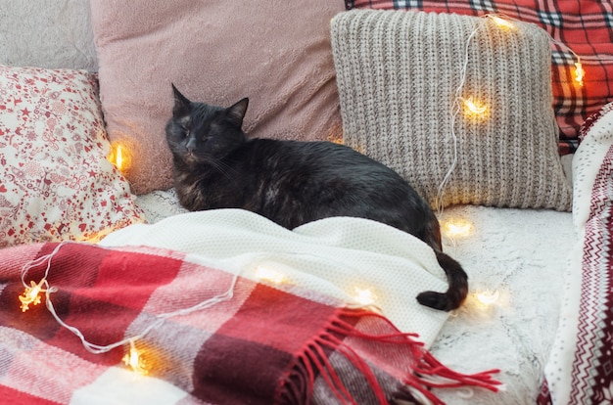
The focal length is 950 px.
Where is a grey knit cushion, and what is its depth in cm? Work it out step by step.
Pixel: (433, 112)
Endpoints: (331, 29), (570, 186)
Span in pixels = sqrt((570 - 331)**2 + (186 - 29)**2) = 286 px
Real span ~ 47.0 cm
Depth = focal length * real span / span in pixels = 950 * 47.0 / 286 = 156.1 cm
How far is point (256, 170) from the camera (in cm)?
160.6
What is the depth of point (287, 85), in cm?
162.1
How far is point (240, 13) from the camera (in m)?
1.606
